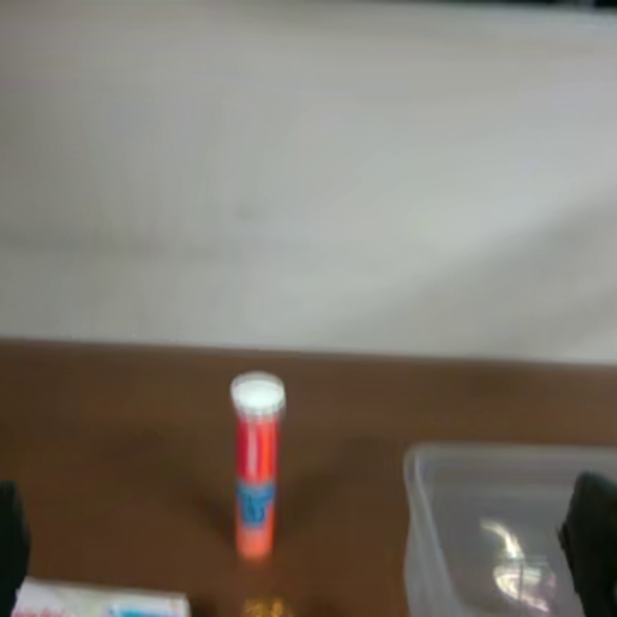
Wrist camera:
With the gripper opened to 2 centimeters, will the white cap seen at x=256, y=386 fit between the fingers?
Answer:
No
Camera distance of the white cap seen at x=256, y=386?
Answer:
The depth is 35.4 centimeters.
